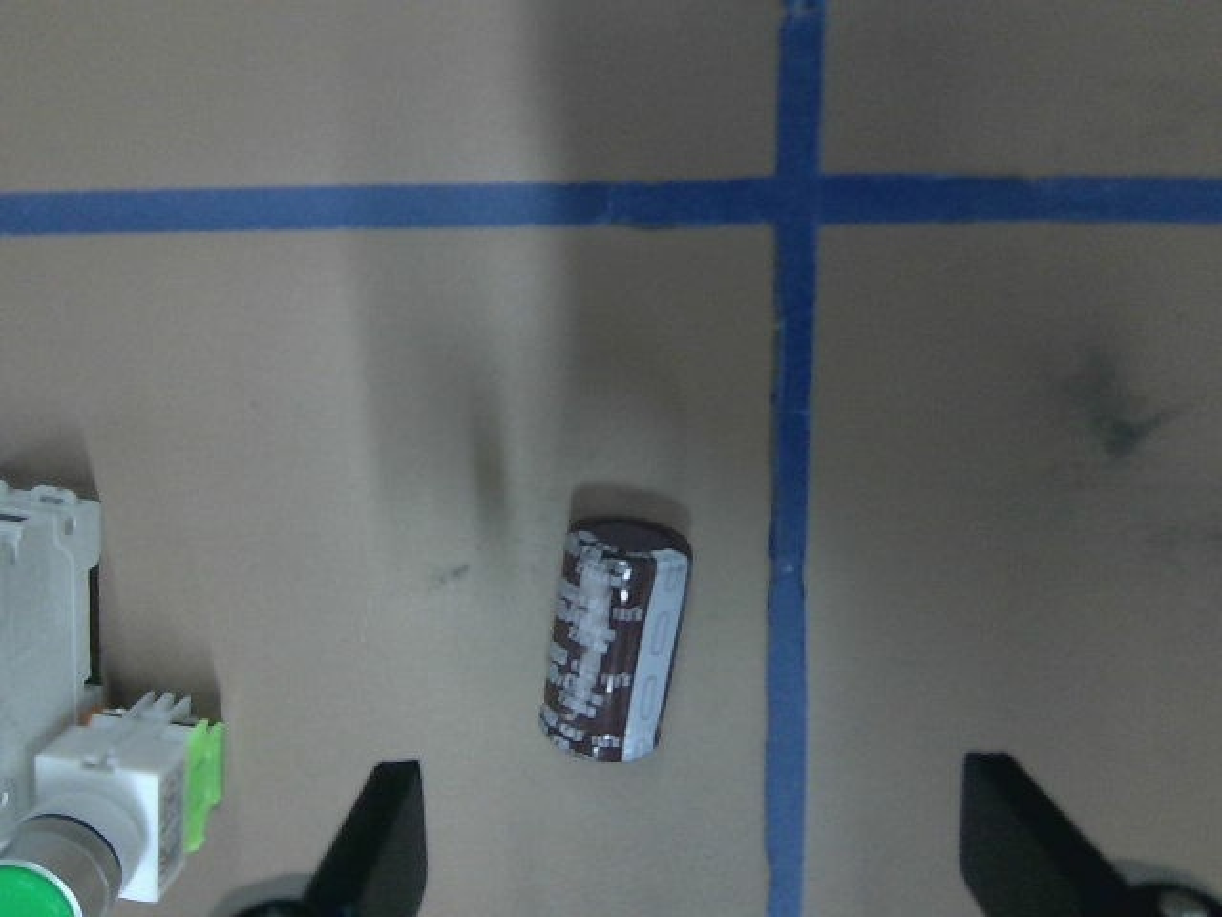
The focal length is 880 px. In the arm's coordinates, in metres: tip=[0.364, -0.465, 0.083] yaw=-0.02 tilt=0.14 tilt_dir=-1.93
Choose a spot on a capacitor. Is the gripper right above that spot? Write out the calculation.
Capacitor: at (625, 572)
Where the gripper would land: (678, 660)
Offset right in the picture: about -0.012 m
Offset up in the picture: about 0.024 m
Picture right, in the arm's axes = (cos(yaw), sin(yaw)) = (cos(-0.02), sin(-0.02)) = (1.000, -0.020)
Picture up, in the arm's axes = (-sin(yaw), cos(yaw)) = (0.020, 1.000)
Move = offset right * picture right + offset up * picture up = -0.012 * (1.000, -0.020) + 0.024 * (0.020, 1.000) = (-0.012, 0.024) m
Goal = tip + move = (0.364, -0.465) + (-0.012, 0.024) = (0.352, -0.441) m
Length of the move = sqrt((-0.012)^2 + 0.024^2) = 0.027 m
Lined up (within 0.02 m)? 0.027 >= 0.02, so no
